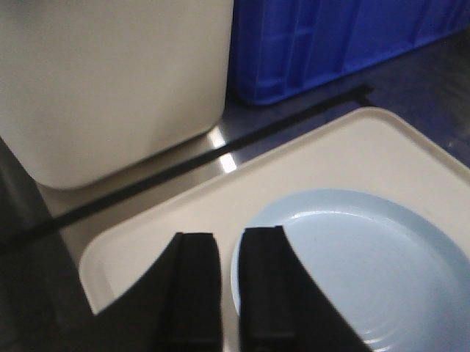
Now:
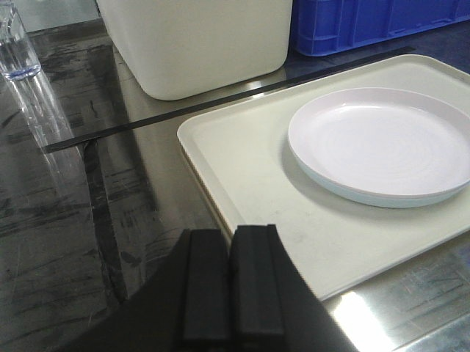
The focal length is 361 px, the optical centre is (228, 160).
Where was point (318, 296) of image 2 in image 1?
out of view
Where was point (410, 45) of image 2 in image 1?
[367, 82]
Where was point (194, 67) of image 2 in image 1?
[97, 151]
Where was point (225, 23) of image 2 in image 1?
[136, 96]
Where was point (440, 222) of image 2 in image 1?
out of view
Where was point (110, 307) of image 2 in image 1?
out of view
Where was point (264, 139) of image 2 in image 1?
hidden
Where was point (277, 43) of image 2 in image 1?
[211, 101]
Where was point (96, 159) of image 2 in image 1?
out of view
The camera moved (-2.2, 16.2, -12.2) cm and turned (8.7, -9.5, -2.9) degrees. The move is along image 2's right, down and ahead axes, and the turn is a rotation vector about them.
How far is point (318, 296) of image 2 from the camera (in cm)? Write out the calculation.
Same point in image 1: out of view, so can't triangulate
Estimated depth: about 25.1 cm
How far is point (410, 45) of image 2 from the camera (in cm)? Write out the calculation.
Same point in image 1: (367, 82)
Lens distortion: small
Corrected for the turn = (367, 82) rotated by (-8.7, 9.5, 2.9) degrees = (440, 143)
Parallax in y = 143 - 45 = 98 px
Pixels from centre = 143 - 160 = -17 px
Depth = (focal length * move down - pixels from centre * move ahead) / parallax = (361 * 16.2 - (-17) * (-12.2)) / 98 = (5848.2 - 207.4) / 98 = 5640.8 / 98 = 57.6 cm
